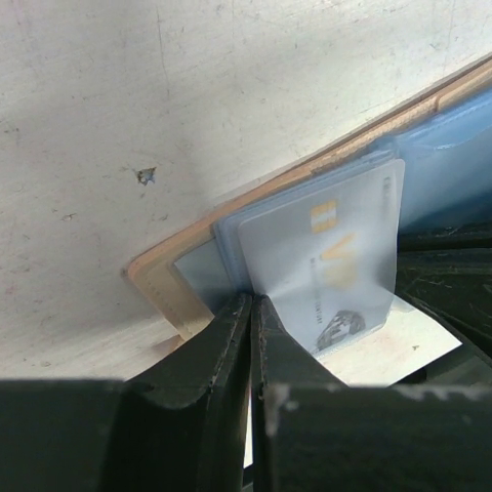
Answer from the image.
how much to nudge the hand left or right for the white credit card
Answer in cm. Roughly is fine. Right 2 centimetres
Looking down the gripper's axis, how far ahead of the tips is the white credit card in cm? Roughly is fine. About 1 centimetre
